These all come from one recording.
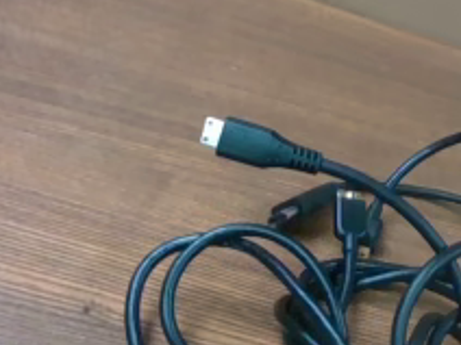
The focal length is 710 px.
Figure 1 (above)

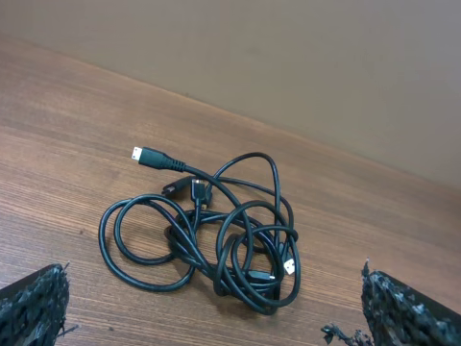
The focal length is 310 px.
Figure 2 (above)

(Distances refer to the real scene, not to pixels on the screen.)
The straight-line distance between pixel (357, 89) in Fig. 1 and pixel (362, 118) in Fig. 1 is 4cm.
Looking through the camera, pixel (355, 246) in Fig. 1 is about 32cm away.
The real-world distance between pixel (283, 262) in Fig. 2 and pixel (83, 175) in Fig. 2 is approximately 23cm.
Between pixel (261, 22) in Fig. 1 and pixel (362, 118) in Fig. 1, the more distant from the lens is pixel (261, 22) in Fig. 1.
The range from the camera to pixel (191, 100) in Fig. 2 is 58cm.
